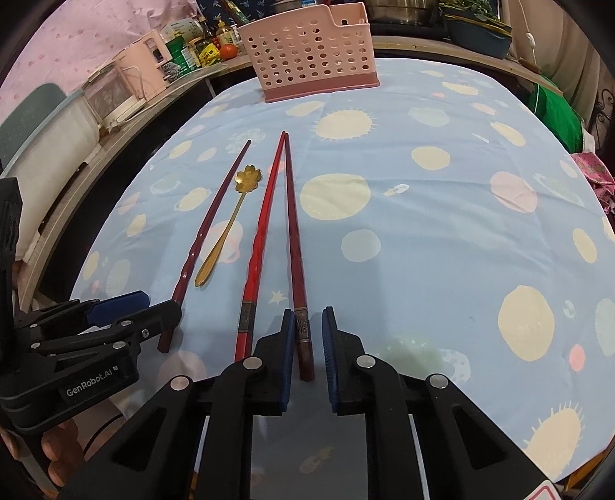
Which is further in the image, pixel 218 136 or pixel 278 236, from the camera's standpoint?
pixel 218 136

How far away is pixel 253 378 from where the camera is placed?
0.070 meters

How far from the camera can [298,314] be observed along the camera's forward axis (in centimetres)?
13.0

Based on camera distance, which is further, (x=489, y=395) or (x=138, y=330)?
(x=138, y=330)

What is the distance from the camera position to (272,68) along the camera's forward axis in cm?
27.1

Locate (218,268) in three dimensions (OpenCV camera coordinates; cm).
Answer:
(-6.5, 0.7, 16.3)

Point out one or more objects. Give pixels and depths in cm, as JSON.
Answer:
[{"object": "bright red chopstick", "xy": [260, 238], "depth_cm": 16.4}]

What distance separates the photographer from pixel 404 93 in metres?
0.246

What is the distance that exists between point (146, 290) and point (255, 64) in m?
0.342

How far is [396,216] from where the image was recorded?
150 mm

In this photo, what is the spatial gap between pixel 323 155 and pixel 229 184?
0.094m

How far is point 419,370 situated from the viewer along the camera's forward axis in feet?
0.328

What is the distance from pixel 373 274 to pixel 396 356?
0.159 feet

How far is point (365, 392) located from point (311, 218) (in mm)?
124

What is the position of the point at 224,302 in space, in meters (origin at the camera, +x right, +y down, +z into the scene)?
(-0.056, 0.029, 0.148)

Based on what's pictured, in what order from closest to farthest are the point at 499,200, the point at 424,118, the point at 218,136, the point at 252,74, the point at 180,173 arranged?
1. the point at 499,200
2. the point at 424,118
3. the point at 180,173
4. the point at 218,136
5. the point at 252,74

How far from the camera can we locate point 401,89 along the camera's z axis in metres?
0.257

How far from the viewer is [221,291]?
15.2 centimetres
